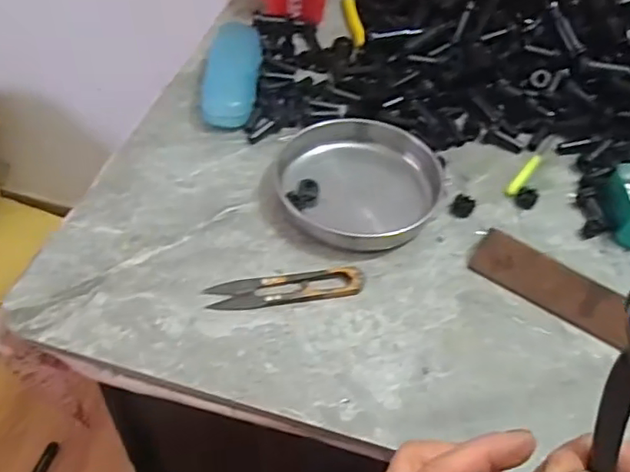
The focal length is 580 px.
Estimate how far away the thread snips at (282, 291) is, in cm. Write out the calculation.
Endpoints: (205, 294), (362, 274)
True size ≈ 11.8 cm
Size in pixels = √((362 − 205)² + (294 − 274)²) = 158 px
Distance from the camera = focal length × true size ÷ size in pixels = 580 × 11.8 ÷ 158 = 43.3 cm
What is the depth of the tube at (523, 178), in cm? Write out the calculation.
Endpoints: (541, 155), (507, 196)
True size ≈ 4.8 cm
Size in pixels = √((541 − 507)² + (196 − 155)²) = 53 px
Distance from the camera = focal length × true size ÷ size in pixels = 580 × 4.8 ÷ 53 = 52.5 cm
